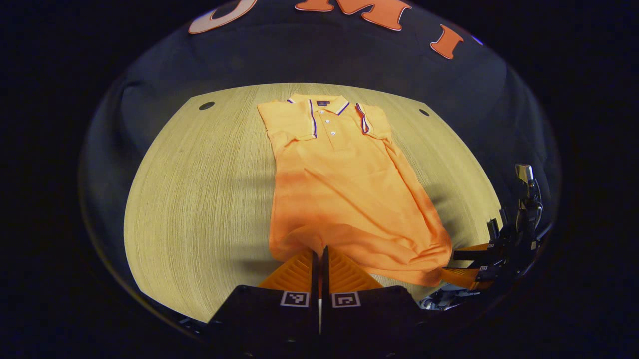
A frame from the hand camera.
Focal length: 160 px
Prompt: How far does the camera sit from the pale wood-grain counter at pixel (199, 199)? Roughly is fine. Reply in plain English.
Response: From the lens, the pale wood-grain counter at pixel (199, 199) is about 21 cm away.

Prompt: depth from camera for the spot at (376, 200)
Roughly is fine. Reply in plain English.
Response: The z-distance from the camera to the spot at (376, 200) is 24 cm.

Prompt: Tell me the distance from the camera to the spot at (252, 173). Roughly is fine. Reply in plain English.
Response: From where the picture was taken, the spot at (252, 173) is about 25 cm away.

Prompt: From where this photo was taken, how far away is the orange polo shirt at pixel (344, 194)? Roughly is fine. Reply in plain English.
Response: The orange polo shirt at pixel (344, 194) has a depth from the camera of 24 cm.

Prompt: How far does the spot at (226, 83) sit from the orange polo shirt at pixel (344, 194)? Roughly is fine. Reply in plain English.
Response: The orange polo shirt at pixel (344, 194) and the spot at (226, 83) sit about 63 cm from each other.

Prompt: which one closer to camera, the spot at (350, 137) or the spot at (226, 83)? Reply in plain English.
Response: Between the spot at (350, 137) and the spot at (226, 83), the one that comes first in depth is the spot at (350, 137).

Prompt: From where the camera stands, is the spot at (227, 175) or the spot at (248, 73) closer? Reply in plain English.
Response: Of the spot at (248, 73) and the spot at (227, 175), the one nearer the lens is the spot at (227, 175).

